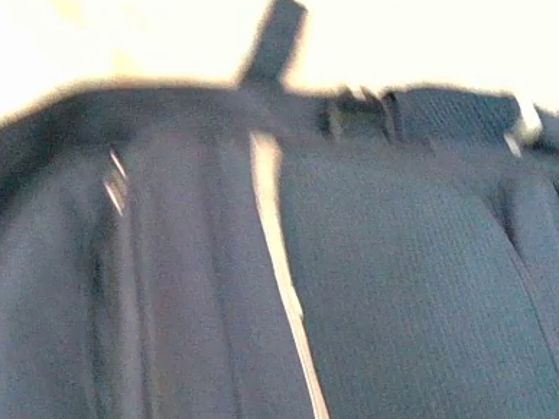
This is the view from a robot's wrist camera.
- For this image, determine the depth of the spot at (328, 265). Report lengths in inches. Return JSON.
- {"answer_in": 7.3}
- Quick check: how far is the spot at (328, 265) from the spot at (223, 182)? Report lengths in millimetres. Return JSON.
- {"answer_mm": 43}
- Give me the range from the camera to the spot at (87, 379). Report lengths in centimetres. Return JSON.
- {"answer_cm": 13.3}
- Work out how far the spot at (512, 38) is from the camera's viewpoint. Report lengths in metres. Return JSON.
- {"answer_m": 0.492}
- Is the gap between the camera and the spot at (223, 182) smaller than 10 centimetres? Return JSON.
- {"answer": false}
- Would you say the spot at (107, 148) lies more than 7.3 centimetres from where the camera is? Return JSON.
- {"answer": true}
